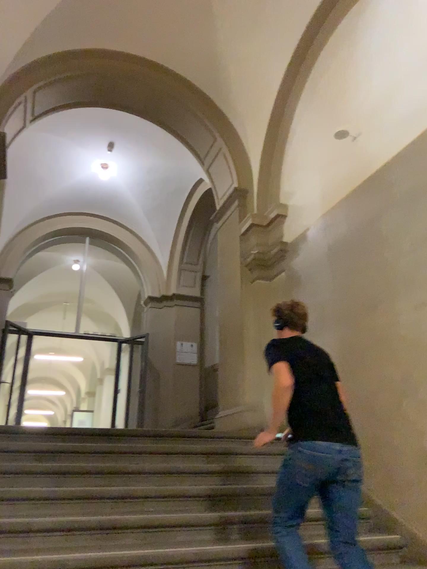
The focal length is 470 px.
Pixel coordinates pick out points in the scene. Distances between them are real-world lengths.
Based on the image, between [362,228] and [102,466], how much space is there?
9.44ft

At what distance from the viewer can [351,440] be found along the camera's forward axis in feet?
7.66

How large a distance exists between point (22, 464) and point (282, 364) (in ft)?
7.54

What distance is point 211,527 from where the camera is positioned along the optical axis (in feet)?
10.1

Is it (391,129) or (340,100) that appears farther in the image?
(340,100)

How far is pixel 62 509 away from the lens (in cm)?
298

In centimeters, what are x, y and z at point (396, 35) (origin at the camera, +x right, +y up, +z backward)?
(154, 211, -403)

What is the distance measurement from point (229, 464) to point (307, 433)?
6.07 ft

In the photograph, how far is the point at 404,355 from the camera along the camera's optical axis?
11.0ft

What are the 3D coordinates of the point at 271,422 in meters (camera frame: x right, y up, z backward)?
(0.27, -0.67, -2.29)

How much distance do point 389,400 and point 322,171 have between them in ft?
7.97

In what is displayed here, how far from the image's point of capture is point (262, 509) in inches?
131

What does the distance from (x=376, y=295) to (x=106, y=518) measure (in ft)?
8.29

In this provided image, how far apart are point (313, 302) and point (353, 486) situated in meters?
2.60

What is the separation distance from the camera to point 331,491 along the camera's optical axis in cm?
231

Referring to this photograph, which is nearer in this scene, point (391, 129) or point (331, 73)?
point (391, 129)

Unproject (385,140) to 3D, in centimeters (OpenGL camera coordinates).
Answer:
(143, 120, -398)

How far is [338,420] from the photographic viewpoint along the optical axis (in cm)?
237

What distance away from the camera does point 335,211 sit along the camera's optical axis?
4.57 m

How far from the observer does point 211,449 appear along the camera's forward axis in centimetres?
421
